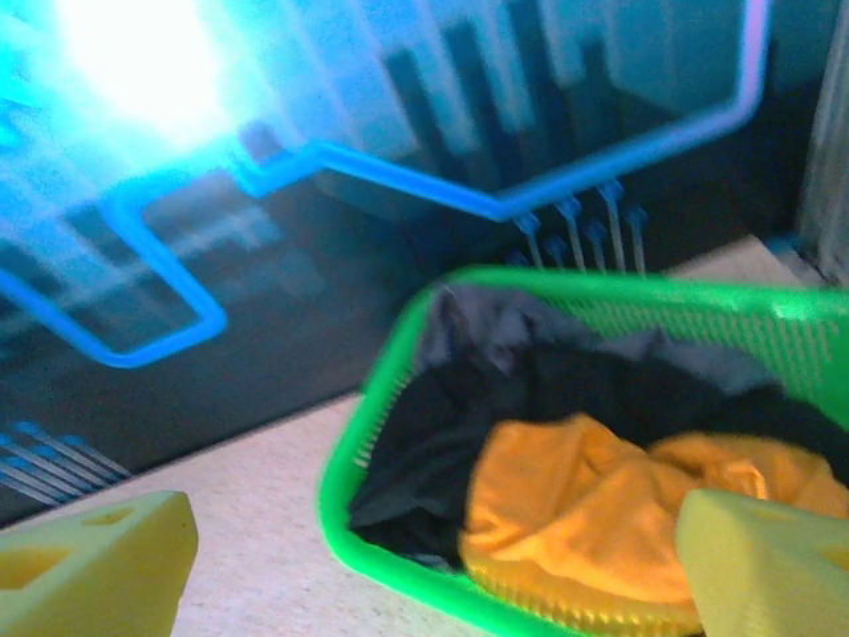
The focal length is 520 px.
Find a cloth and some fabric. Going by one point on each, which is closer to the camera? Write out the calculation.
Cloth: pixel (573, 514), depth: about 29.1 cm
Fabric: pixel (491, 321), depth: about 41.9 cm
Compare the depths: 29.1 < 41.9
Closer: cloth
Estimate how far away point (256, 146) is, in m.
0.367
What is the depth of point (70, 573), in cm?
6.4
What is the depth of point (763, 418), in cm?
32.9
